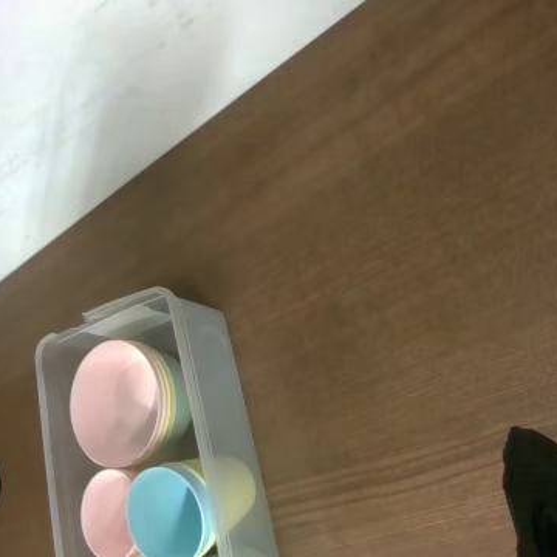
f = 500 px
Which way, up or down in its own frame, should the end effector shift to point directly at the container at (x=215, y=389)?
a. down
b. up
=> a.
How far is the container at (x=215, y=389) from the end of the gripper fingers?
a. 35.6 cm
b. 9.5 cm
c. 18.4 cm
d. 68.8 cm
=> a.
